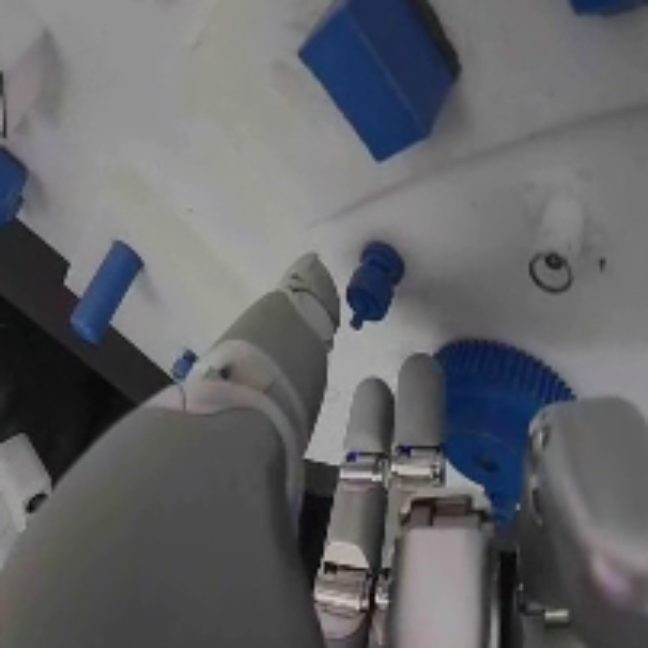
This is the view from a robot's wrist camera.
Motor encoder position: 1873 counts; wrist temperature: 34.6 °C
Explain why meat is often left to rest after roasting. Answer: Resting lets the juices settle back through the meat so that fewer run out when it is carved.
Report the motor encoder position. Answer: 1873 counts
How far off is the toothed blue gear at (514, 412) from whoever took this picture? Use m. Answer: 0.123
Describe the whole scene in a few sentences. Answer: The jointed grey fingers of a robot hand fill the lower part of the view, above a pale work surface. Blue objects are spread around, including a box-shaped block, a cylinder, a large toothed gear and a small knobbly part near the fingertips. A white cylindrical piece sits on the right, and a dark area is visible on the left.
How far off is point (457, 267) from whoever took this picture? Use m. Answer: 0.119
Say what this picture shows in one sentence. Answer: A grey robotic hand reaches over a white surface with several blue parts scattered on it.
